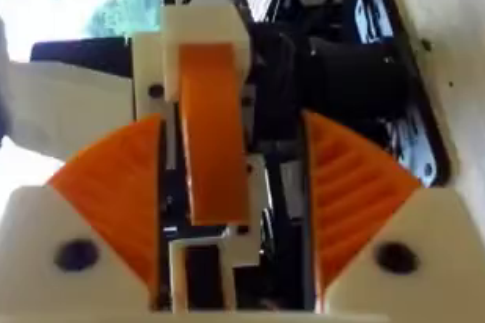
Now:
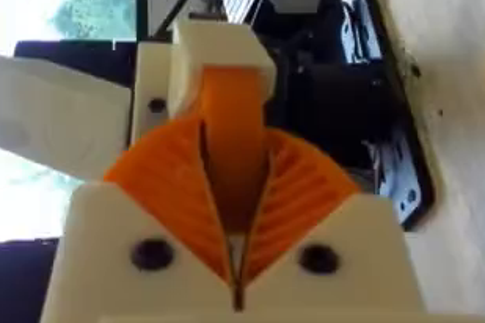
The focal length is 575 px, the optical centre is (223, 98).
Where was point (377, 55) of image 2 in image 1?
[389, 33]
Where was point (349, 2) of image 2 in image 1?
out of view
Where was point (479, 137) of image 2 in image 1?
out of view
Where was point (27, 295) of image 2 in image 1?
hidden
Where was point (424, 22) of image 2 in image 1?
out of view
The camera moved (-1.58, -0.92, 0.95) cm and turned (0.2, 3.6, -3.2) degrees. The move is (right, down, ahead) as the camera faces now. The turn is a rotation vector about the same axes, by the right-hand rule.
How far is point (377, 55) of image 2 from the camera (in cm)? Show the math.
In image 1: (389, 33)
Lens distortion: small
With the camera's turn undone = (389, 33) rotated by (-0.2, -3.6, 3.2) degrees = (354, 44)
Disparity in x = 354 − 377 = -23 px
Pixels from centre = 354 − 223 = 131 px
Depth = (focal length × move right − pixels from centre × move ahead) ÷ disparity = (575 × (-1.58) − 131 × 0.95) ÷ (-23) = (-908.5 − 124.45) ÷ (-23) = -1032.95 ÷ (-23) = 44.9 cm
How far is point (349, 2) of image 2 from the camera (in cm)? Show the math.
In image 1: out of view, so can't triangulate
Estimated depth ≈ 54.8 cm
